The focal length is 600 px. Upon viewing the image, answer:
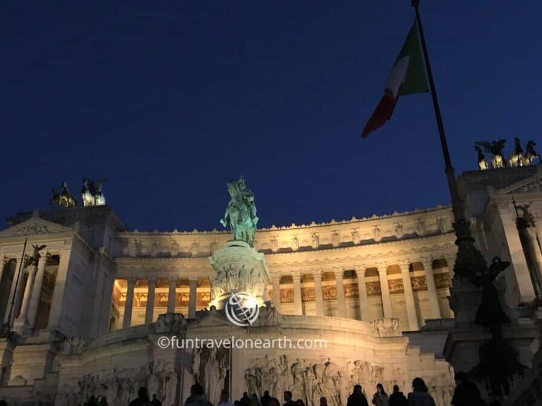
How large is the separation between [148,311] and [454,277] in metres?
48.3

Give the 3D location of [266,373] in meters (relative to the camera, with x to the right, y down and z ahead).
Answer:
(-0.24, 7.95, 28.26)

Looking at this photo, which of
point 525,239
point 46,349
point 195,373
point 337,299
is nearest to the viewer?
point 195,373

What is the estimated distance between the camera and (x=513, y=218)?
50613 millimetres

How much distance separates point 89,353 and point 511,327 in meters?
23.3

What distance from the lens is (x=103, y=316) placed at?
59.0 metres

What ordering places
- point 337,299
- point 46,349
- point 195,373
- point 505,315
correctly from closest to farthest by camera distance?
point 505,315, point 195,373, point 46,349, point 337,299

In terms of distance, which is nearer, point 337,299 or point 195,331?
point 195,331

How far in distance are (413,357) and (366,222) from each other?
3523 cm

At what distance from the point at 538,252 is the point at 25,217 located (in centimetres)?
4922

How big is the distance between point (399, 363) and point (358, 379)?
2990mm

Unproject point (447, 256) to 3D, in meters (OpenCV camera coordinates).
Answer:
(17.76, 5.35, 61.27)

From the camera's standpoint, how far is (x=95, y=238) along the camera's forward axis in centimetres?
6252

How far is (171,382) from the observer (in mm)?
27965

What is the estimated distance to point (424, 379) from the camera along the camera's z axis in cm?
3073

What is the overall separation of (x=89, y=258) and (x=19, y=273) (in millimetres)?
7609

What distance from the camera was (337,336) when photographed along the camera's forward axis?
3060 centimetres

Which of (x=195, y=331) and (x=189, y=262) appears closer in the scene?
(x=195, y=331)

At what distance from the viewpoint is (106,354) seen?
102ft

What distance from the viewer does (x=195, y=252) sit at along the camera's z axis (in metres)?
66.4

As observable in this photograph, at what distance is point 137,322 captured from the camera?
224ft

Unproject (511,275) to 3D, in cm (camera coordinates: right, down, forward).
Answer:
(1926, 577, 4911)

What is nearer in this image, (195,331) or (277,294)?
(195,331)
